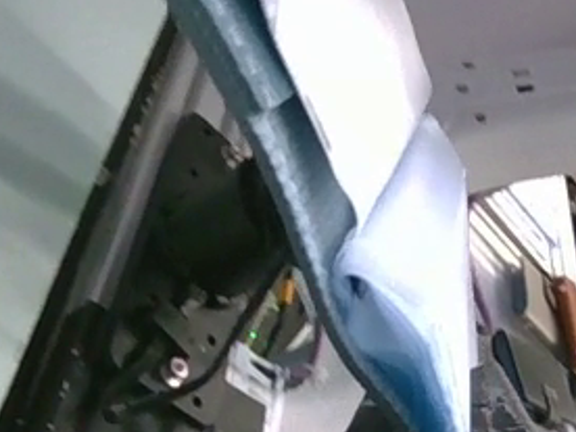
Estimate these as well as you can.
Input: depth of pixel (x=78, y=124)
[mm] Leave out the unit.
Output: 506
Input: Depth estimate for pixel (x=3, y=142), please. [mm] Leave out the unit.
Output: 460
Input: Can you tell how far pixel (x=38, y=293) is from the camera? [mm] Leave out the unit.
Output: 433
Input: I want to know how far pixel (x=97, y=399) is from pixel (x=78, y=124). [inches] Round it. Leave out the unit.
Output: 6
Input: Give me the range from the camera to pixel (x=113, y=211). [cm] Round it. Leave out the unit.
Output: 49
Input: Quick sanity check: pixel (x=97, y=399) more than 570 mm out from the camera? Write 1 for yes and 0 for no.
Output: 0
